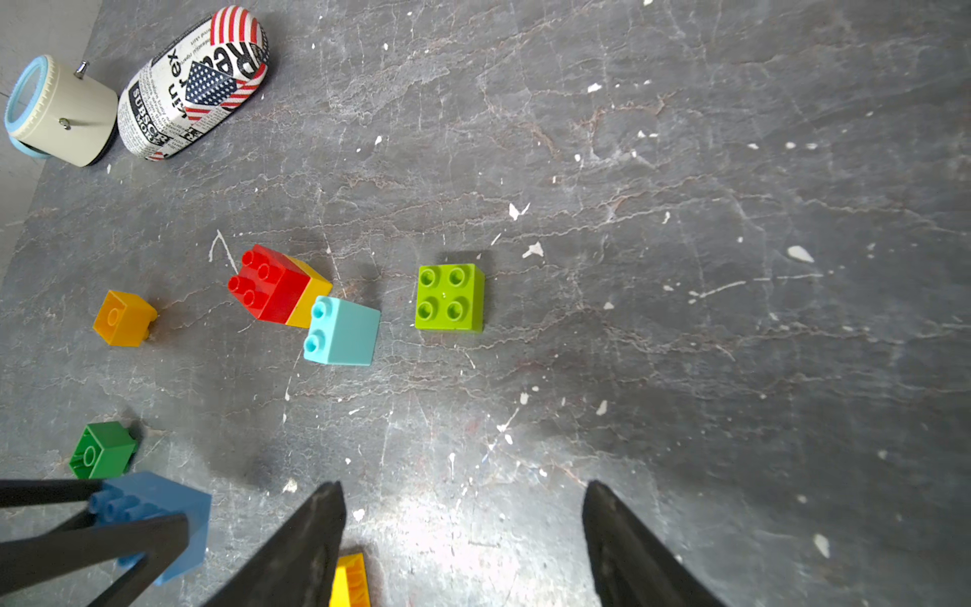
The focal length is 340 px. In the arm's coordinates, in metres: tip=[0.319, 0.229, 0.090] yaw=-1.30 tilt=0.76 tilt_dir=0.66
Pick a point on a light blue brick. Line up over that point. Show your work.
Light blue brick: at (342, 336)
Where the gripper would land: (522, 451)
Error right in the image ≈ -0.089 m
Error up in the image ≈ 0.053 m
Image right, in the arm's axes = (cos(yaw), sin(yaw)) = (cos(-1.30), sin(-1.30)) = (0.267, -0.964)
Image up, in the arm's axes = (-sin(yaw), cos(yaw)) = (0.964, 0.267)
Move = error right × image right + error up × image up = -0.089 × (0.267, -0.964) + 0.053 × (0.964, 0.267) = (0.027, 0.100) m
Goal = tip + move = (0.319, 0.229) + (0.027, 0.100) = (0.346, 0.329) m
Distance to move = √(0.027² + 0.100²) = 0.104 m
Lined up before the move (within 0.02 m)? 0.104 ≥ 0.02, so no
